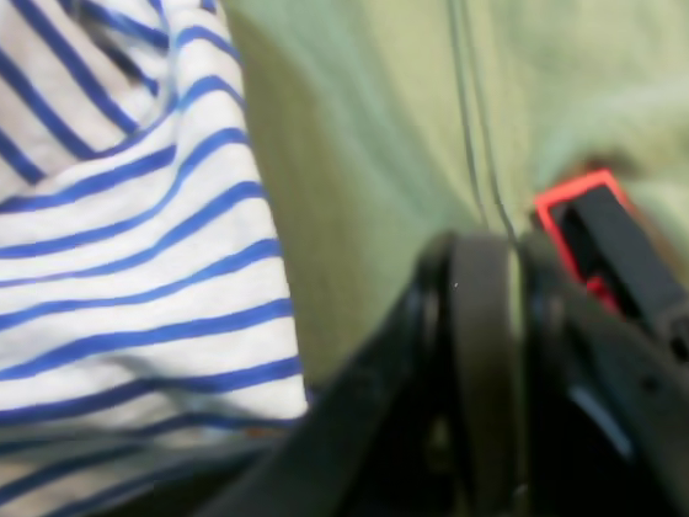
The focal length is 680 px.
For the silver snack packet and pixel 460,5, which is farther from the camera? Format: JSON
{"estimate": null}
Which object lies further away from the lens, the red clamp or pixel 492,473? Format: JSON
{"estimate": "red clamp"}
